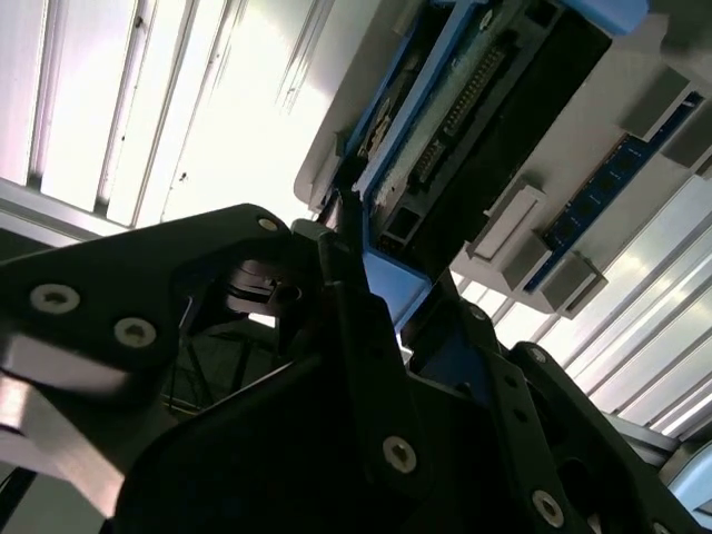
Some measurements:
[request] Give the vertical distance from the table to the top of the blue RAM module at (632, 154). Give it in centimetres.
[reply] 3.0
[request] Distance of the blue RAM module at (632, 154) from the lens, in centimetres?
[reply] 24.0
